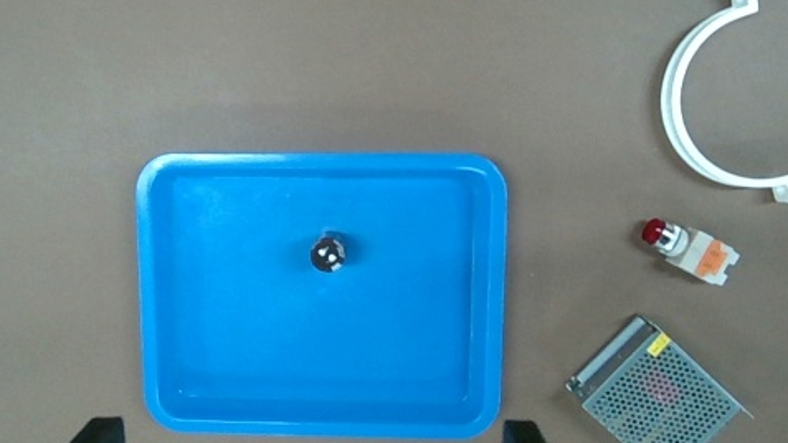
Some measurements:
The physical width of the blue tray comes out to 333 millimetres.
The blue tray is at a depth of 619 millimetres.
